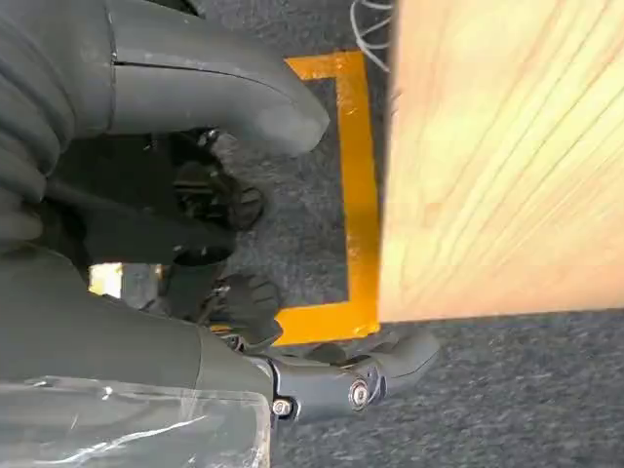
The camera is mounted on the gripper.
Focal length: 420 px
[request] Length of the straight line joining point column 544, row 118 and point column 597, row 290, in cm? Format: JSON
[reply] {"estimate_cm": 48.2}
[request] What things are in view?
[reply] In view are dark grey robot fingers, a pale wooden surface, orange tape, grey carpet and a bit of white cable.
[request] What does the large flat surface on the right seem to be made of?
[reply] It seems to be made of light-coloured wood.
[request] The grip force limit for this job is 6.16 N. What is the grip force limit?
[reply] The grip force limit is 6.16 N.
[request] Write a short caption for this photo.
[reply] A robot hand reaches out near a wooden surface above a carpeted floor.
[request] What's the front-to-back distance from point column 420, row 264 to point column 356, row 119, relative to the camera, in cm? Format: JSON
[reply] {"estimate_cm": 52.8}
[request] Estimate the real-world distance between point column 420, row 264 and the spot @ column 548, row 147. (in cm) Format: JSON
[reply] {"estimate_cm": 20.9}
